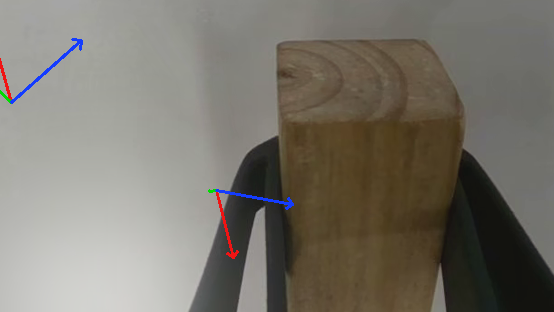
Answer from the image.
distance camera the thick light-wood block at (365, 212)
10.0 centimetres
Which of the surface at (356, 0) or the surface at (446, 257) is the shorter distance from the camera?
The surface at (446, 257)
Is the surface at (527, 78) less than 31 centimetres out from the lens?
Yes
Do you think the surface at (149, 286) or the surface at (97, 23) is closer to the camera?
The surface at (97, 23)
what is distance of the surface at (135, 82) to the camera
15.2 centimetres
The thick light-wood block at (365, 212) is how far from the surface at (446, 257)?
1.7 centimetres
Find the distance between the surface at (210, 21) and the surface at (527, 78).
8.0 centimetres
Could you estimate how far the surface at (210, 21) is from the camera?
14.4 centimetres
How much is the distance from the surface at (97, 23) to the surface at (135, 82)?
1.6 centimetres
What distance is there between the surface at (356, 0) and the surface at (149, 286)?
10.3 centimetres
